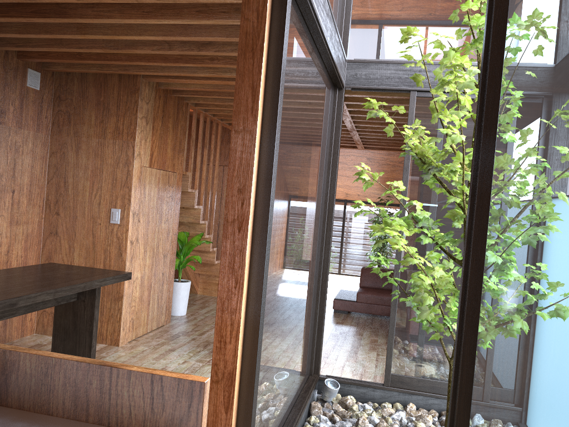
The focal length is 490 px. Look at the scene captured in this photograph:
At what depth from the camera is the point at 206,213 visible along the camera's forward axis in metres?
6.04

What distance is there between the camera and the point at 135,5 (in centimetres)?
277

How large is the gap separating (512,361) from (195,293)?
557 centimetres

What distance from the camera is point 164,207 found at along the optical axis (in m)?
4.80

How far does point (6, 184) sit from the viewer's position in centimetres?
390

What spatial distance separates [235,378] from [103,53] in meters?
2.92

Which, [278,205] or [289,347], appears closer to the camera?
[278,205]

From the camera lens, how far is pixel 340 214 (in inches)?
402

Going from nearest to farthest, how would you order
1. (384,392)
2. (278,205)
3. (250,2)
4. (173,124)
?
(250,2) < (278,205) < (384,392) < (173,124)

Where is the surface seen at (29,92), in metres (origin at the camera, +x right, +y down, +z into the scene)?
(-2.16, -1.02, 4.05)

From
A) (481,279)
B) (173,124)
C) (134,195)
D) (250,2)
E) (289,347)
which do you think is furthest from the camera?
(173,124)

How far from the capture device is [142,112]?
167 inches

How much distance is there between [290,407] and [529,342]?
1865 mm

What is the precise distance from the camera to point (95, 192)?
167 inches

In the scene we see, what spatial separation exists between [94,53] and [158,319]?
100 inches

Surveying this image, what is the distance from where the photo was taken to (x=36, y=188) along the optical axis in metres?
4.23

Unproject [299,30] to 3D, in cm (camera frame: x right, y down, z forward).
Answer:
(3, -91, 241)

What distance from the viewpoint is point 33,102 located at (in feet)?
13.5

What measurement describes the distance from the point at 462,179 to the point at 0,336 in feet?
12.2

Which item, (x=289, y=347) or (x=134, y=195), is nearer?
(x=289, y=347)

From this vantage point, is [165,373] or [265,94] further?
[265,94]

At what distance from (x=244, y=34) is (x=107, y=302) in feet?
10.2

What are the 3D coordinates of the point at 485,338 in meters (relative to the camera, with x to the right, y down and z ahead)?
(0.66, 0.42, 1.69)
